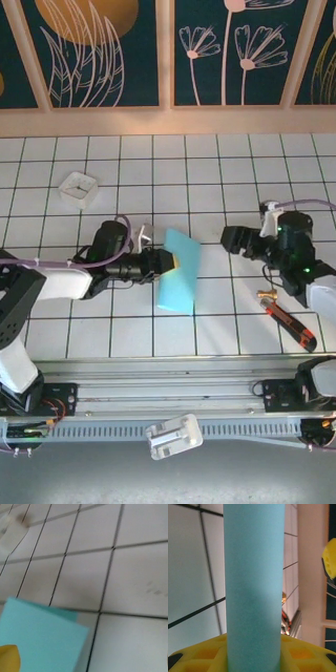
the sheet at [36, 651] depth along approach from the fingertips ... 8.3 centimeters
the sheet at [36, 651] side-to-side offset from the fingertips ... 5.7 centimeters to the left
